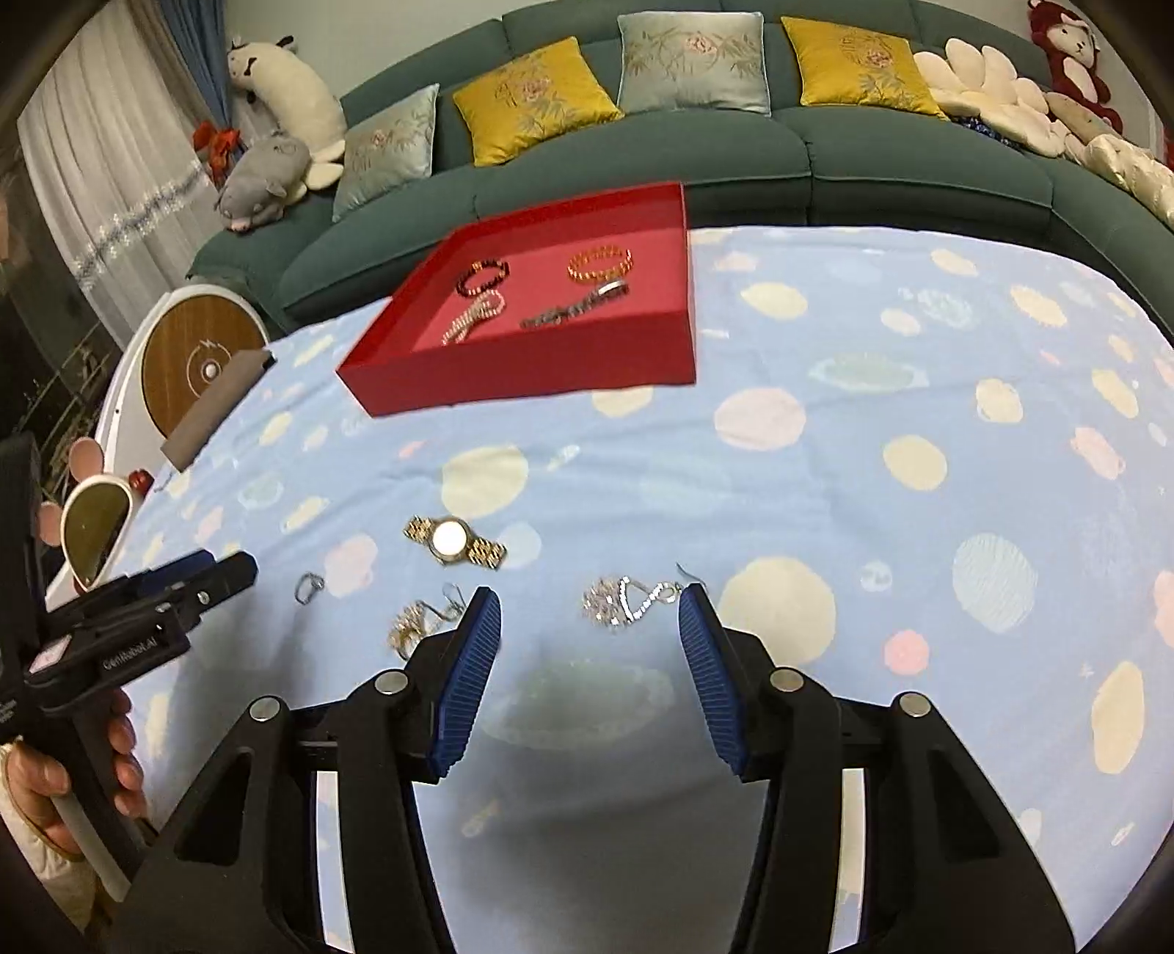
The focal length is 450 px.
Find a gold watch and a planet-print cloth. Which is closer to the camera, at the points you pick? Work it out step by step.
Gold watch: at (450, 538), depth ≈ 21.5 cm
Planet-print cloth: at (910, 475), depth ≈ 17.2 cm
Depths: 17.2 < 21.5
Closer: planet-print cloth
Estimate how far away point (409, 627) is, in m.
0.196
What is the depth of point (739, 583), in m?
0.168
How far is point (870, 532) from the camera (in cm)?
16.3
